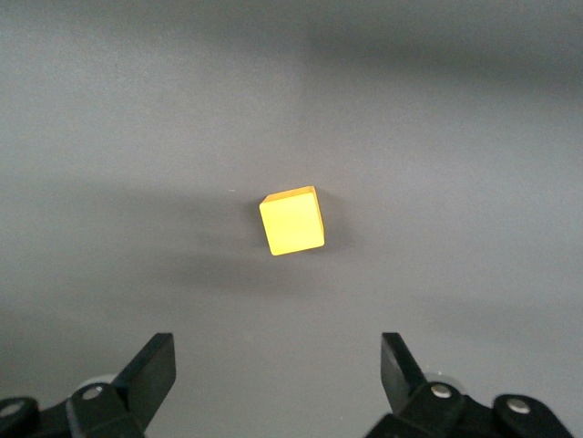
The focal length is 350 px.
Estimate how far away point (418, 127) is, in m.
0.343
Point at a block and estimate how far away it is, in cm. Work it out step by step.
Location: (291, 221)
Opposite edges: (263, 227), (321, 215)
Apparent size = √((321 − 263)² + (227 − 215)²) = 59 px
True size ≈ 5.3 cm
Depth = focal length × true size / apparent size = 350 × 5.3 / 59 = 31.4 cm
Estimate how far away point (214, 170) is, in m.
0.365
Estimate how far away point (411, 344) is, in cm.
39.2
